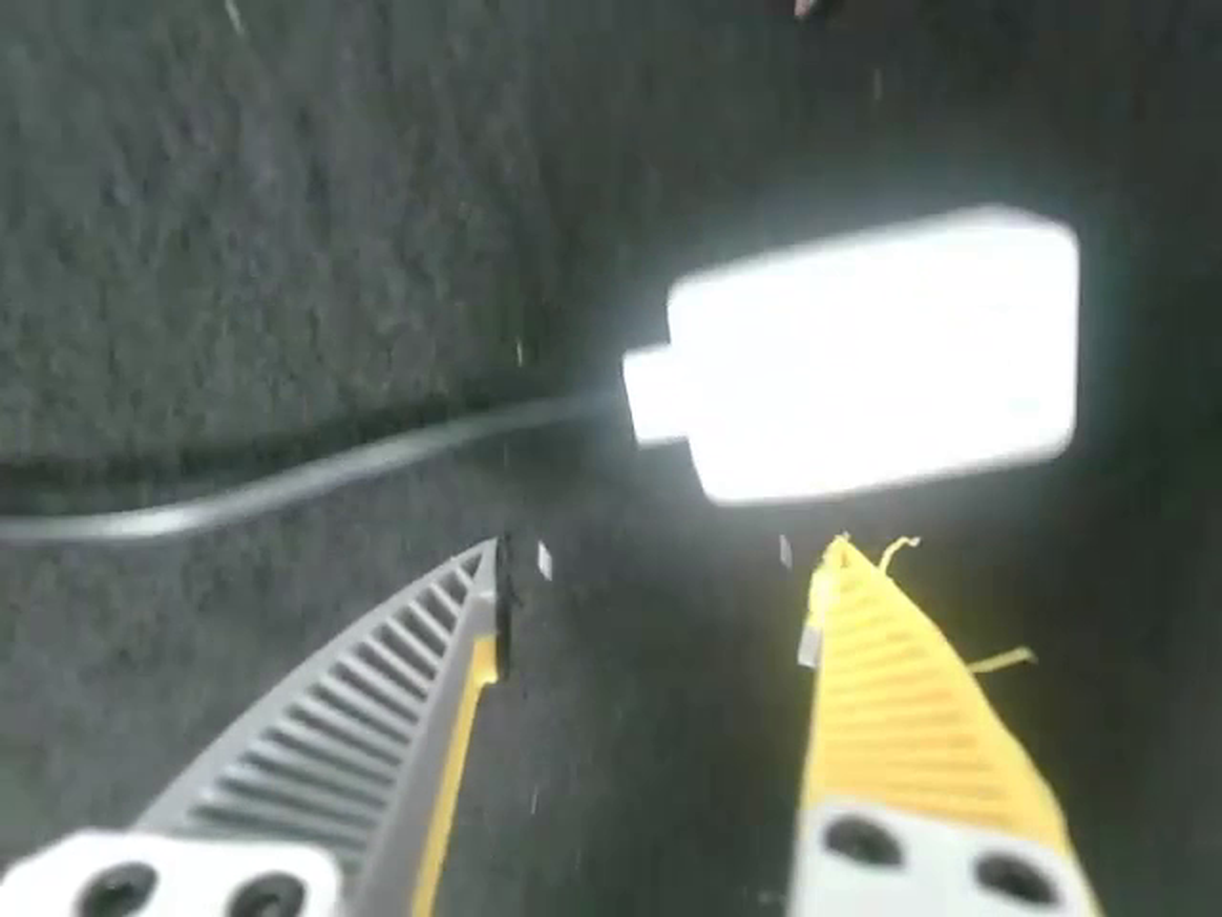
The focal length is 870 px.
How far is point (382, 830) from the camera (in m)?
0.08
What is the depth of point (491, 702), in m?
0.16
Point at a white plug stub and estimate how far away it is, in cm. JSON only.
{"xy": [657, 392], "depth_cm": 13.0}
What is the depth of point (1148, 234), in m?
0.13
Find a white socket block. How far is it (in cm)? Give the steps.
Pixel: (881, 352)
Opposite edges: (629, 402), (1078, 322)
Apparent size = √((1078 − 629)² + (402 − 322)²) = 456 px
Physical size ≈ 6.2 cm
Distance = focal length × physical size ÷ apparent size = 870 × 6.2 ÷ 456 = 11.8 cm
